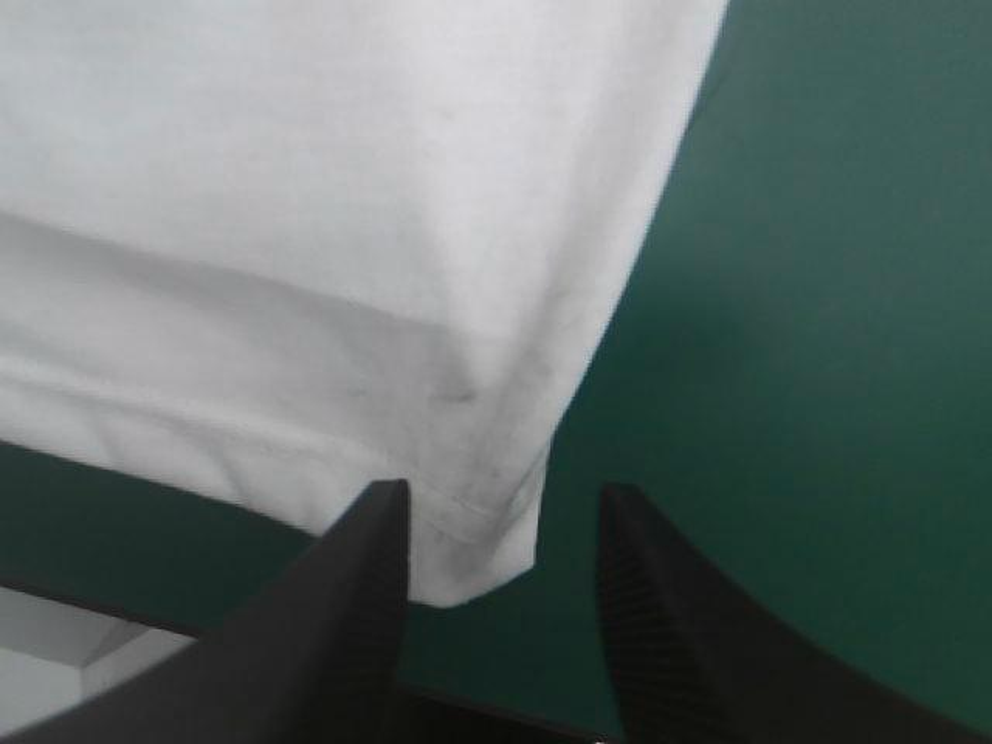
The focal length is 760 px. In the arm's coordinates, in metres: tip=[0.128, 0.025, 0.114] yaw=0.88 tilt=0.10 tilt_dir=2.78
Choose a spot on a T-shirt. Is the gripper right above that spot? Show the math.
T-shirt: at (343, 234)
Where the gripper would land: (507, 446)
Offset right in the image ≈ -0.033 m
Offset up in the image ≈ 0.043 m
Image right, in the arm's axes = (cos(yaw), sin(yaw)) = (cos(0.88), sin(0.88)) = (0.637, 0.771)
Image up, in the arm's axes = (-sin(yaw), cos(yaw)) = (-0.771, 0.637)
Move = offset right · image right + offset up · image up = -0.033 · (0.637, 0.771) + 0.043 · (-0.771, 0.637) = (-0.054, 0.002) m
Target = tip + move = (0.128, 0.025) + (-0.054, 0.002) = (0.074, 0.027) m
Distance to move = √((-0.054)² + 0.002²) = 0.054 m
Lined up (within 0.02 m)? 0.054 ≥ 0.02, so no
